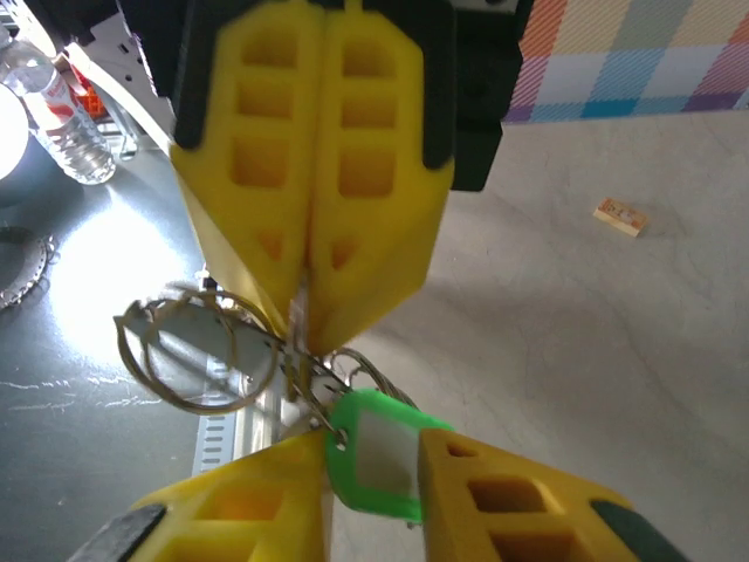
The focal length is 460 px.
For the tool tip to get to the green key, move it 0.001 m to the left, 0.004 m up and 0.001 m back.
